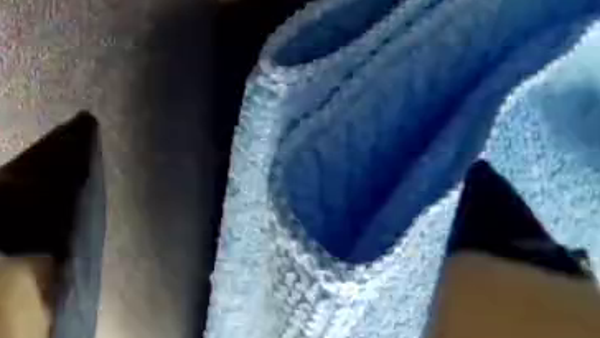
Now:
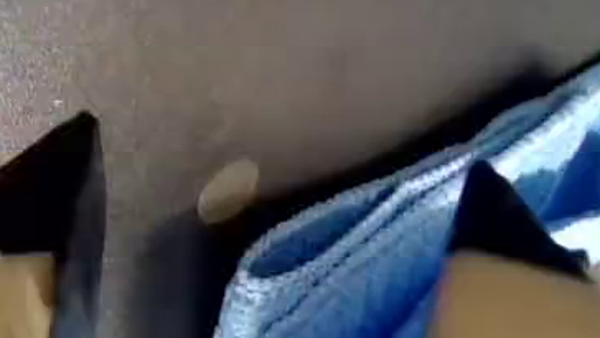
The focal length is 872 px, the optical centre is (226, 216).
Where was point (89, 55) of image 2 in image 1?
out of view
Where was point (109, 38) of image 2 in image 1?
out of view
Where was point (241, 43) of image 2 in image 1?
out of view
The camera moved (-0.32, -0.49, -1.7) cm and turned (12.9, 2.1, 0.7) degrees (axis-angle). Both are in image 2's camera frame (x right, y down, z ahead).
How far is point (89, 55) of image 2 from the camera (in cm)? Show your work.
Match in image 1: out of view, so can't triangulate
Depth ≈ 13.8 cm
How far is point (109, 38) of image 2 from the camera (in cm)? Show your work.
Match in image 1: out of view, so can't triangulate
Depth ≈ 13.8 cm
